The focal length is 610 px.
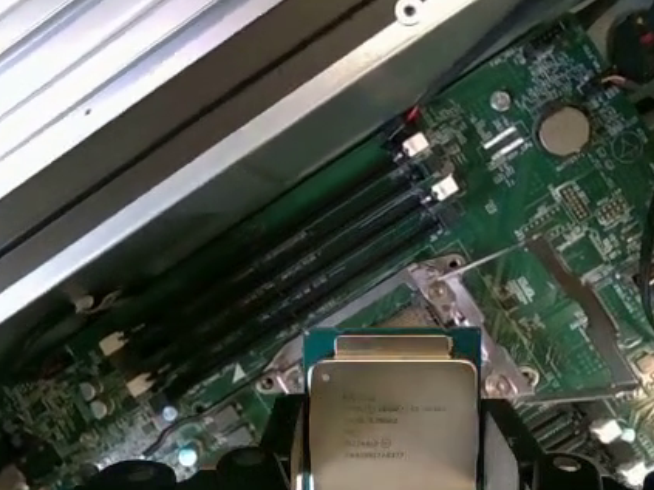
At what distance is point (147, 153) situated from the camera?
10.9cm

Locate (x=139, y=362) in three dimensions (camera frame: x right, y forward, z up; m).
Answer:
(-0.080, 0.264, -0.051)

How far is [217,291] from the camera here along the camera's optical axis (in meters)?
0.265

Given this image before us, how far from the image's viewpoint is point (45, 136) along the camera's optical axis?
298mm

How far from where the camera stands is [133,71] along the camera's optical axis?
292mm

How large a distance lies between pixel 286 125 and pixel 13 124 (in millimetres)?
243

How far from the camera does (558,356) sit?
0.252 m

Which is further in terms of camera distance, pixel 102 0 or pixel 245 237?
pixel 102 0

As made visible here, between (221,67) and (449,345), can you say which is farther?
(449,345)

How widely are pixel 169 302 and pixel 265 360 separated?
0.161 feet

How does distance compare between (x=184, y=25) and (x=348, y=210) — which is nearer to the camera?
(x=348, y=210)

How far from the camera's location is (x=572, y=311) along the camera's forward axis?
0.824 ft

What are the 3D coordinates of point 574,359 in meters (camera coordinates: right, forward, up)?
(0.104, 0.252, -0.048)

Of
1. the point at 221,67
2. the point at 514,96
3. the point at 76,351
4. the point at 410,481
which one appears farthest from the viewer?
the point at 76,351

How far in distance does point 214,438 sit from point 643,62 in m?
0.228

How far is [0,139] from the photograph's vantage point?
299 millimetres

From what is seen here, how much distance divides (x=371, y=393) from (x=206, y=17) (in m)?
0.215

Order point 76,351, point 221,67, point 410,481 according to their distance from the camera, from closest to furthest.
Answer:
point 221,67 → point 410,481 → point 76,351

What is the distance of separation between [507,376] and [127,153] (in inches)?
7.56

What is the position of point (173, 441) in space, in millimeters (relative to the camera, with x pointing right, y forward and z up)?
(-68, 271, -87)

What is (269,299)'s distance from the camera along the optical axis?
0.860 feet

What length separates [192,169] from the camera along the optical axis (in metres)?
0.108

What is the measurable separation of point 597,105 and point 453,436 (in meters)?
0.172
